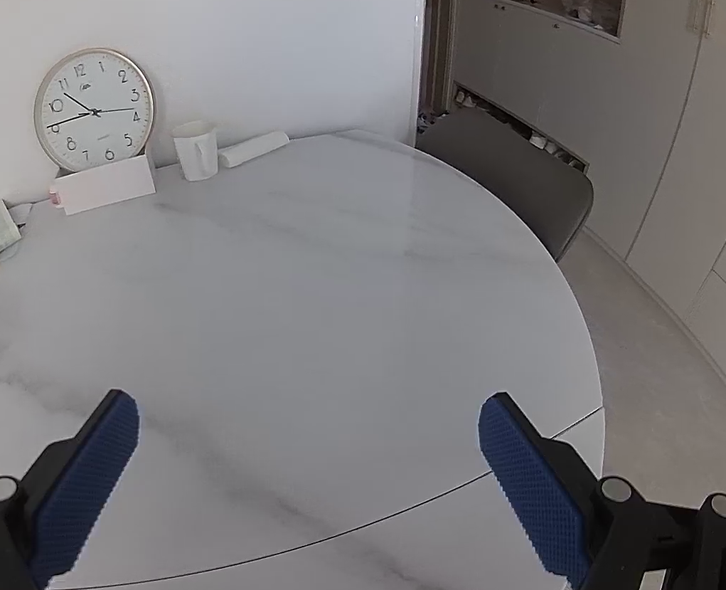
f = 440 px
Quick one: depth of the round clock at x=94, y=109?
I'd say 66.0 cm.
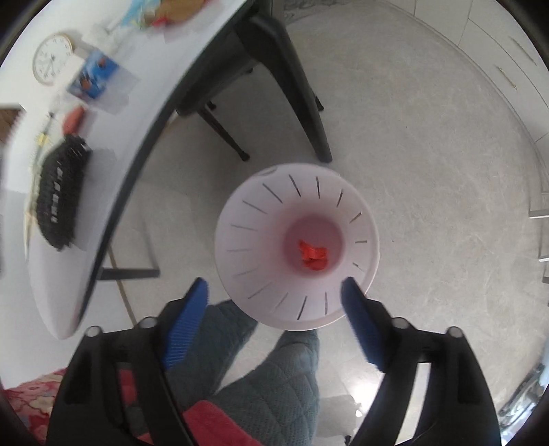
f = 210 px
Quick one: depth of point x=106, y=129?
I'd say 12.8 cm.
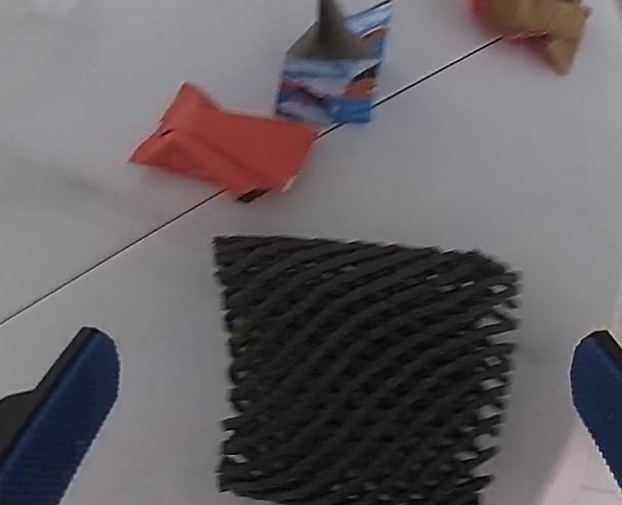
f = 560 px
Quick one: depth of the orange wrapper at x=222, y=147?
I'd say 25.9 cm.
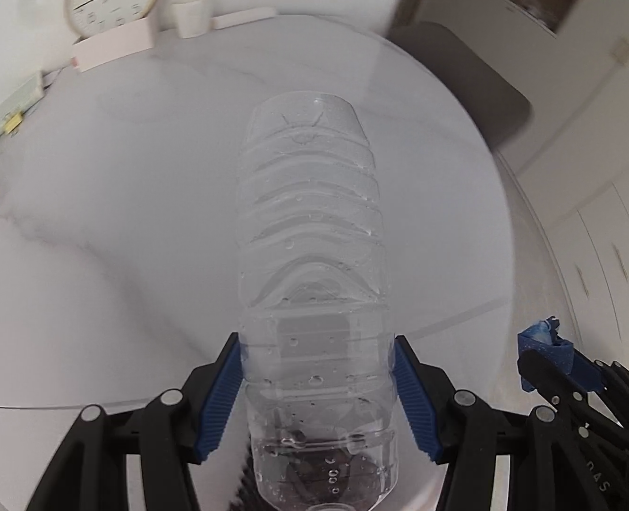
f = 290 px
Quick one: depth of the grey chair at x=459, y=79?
I'd say 51.4 cm.
